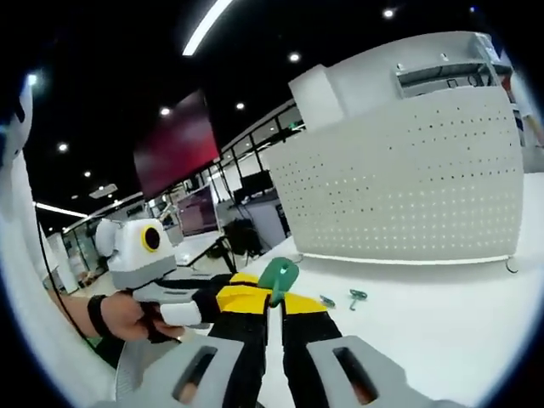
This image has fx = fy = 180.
When you look at this picture and think about how far things are from the camera, which would you say is nearer, pixel (355, 71) or the white perforated mounting plate seen at (408, 191)?
Answer:
The white perforated mounting plate seen at (408, 191)
Is pixel (306, 319) farther from the camera than pixel (261, 201), or is it the other way around?
Answer:
Pixel (261, 201)
From the camera's point of view, which is nearer: pixel (135, 279) or pixel (314, 87)?
Answer:
Pixel (135, 279)
What is the true 3D distance from pixel (306, 319) to pixel (355, 71)?
Answer:
310.5 centimeters
How far is the white perforated mounting plate seen at (408, 191) from pixel (190, 147)?
Answer:
75.9 centimeters
